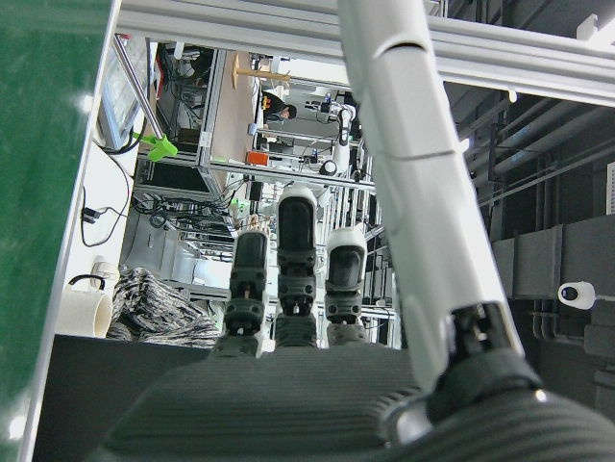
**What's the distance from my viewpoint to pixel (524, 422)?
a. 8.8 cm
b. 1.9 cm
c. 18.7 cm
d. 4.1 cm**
a

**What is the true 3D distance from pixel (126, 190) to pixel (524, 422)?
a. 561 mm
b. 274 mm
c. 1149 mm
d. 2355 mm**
c

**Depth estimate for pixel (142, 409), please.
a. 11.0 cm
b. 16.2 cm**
a

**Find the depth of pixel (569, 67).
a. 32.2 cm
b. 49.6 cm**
b

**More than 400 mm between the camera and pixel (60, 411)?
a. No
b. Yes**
b

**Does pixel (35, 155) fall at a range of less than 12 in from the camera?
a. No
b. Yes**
b

